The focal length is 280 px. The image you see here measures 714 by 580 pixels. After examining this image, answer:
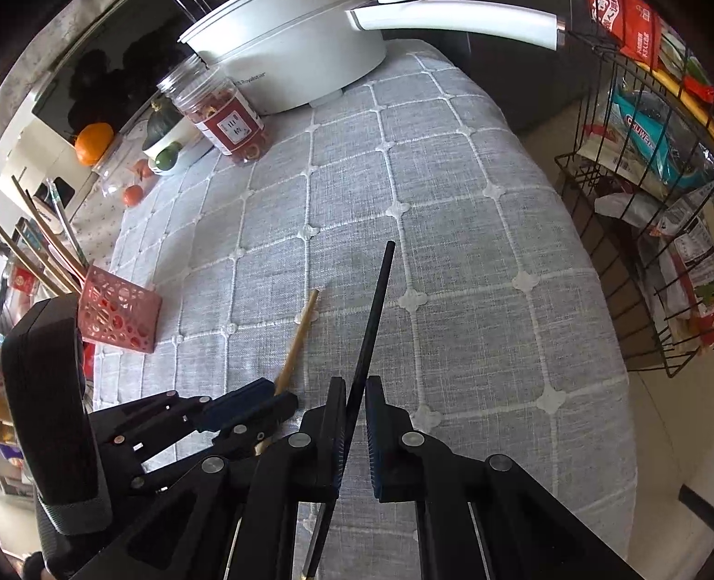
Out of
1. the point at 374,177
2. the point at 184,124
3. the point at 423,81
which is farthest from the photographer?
the point at 184,124

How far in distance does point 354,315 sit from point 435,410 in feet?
0.250

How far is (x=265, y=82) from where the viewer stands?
24.2 centimetres

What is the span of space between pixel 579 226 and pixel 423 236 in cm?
28.0

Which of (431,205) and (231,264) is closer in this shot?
(431,205)

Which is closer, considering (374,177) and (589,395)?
(589,395)

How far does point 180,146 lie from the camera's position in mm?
293

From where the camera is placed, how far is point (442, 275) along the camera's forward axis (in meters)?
0.167

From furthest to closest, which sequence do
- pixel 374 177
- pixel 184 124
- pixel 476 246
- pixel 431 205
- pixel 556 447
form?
pixel 184 124, pixel 374 177, pixel 431 205, pixel 476 246, pixel 556 447

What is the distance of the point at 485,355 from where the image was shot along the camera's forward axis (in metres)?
0.141

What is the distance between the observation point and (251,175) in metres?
0.275

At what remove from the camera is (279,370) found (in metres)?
0.181

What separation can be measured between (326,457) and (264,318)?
0.478 ft

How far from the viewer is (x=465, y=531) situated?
4.0 centimetres

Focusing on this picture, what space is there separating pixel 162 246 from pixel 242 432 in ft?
0.919

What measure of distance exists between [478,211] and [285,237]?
5.82 inches

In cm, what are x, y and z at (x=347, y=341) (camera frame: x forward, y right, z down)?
(17.3, -0.6, 3.2)

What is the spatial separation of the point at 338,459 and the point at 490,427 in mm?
96

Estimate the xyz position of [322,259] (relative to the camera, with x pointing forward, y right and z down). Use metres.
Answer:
(0.201, -0.024, -0.022)

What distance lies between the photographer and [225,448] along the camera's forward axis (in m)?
0.111

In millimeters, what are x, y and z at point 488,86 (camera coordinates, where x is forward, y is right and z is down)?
(374, 234, -375)

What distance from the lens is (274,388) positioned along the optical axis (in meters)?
0.172

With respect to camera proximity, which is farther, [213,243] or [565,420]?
[213,243]
